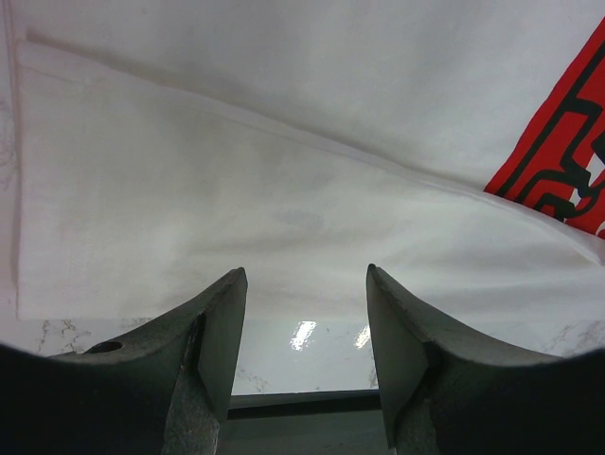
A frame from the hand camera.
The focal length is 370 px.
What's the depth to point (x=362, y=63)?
152 mm

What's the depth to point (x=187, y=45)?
133 mm

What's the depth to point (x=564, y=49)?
171 mm

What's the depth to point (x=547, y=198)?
232 mm

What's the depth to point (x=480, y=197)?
209 mm

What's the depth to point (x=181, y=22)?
128 mm

